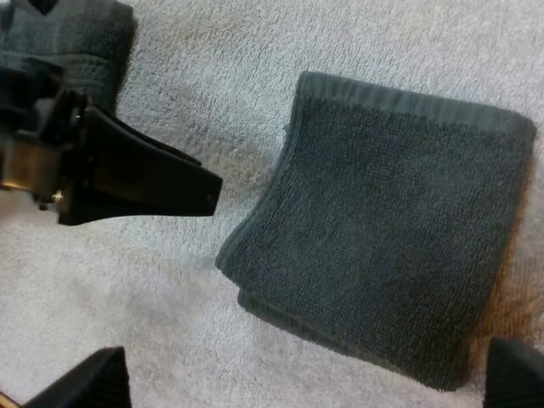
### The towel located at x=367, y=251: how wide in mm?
143 millimeters

